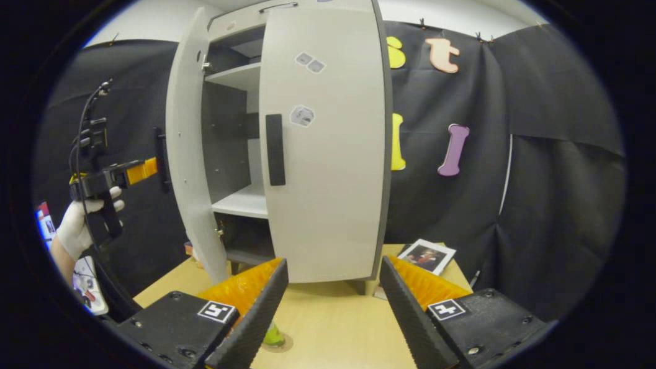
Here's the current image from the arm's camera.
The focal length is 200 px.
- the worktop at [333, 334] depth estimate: 16.0 in
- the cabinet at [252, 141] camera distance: 29.3 in
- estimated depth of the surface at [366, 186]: 16.8 in
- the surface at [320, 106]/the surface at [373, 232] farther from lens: The surface at [373, 232]
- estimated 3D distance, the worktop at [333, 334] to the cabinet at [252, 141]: 32.1 in
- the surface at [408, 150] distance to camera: 35.7 in
